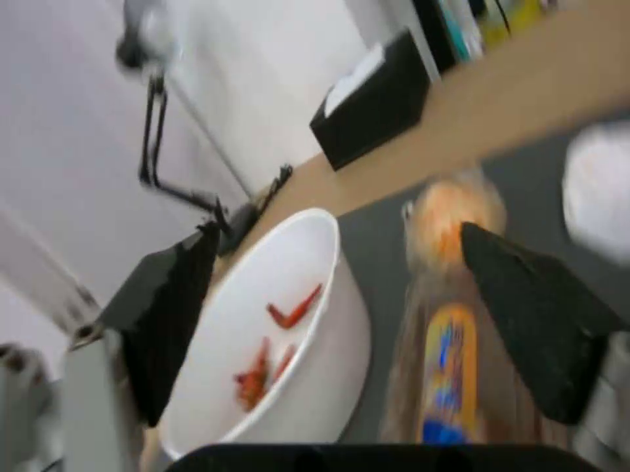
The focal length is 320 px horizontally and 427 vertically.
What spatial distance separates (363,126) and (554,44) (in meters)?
0.283

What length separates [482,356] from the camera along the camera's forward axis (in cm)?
23.7

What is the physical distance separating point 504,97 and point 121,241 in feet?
3.801

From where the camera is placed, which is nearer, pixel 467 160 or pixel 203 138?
pixel 467 160

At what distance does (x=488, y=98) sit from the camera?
0.448 metres

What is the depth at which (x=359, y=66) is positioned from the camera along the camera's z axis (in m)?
0.582

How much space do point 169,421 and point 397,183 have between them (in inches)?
14.66

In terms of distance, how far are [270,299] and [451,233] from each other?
0.248 meters

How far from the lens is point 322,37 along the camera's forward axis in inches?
25.97

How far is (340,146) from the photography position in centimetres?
62.6

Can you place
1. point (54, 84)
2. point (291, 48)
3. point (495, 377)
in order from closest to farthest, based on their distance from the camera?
point (495, 377) → point (291, 48) → point (54, 84)

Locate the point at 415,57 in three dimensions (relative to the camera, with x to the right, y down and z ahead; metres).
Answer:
(0.178, -0.235, 0.567)

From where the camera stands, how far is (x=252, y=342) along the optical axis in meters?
0.423

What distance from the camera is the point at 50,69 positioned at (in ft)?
2.907

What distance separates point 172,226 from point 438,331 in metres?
1.093

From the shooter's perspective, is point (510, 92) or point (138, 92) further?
point (138, 92)

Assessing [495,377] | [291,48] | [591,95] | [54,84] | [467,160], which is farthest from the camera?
[54,84]

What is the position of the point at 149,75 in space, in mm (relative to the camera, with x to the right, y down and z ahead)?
(-359, -255, 688)

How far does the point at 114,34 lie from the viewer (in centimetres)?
85.6

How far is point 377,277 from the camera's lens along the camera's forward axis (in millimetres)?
378

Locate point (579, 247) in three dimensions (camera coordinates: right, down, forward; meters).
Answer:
(0.200, 0.008, 0.240)

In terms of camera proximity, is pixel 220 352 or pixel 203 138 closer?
pixel 220 352

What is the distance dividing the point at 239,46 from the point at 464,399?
0.734 m
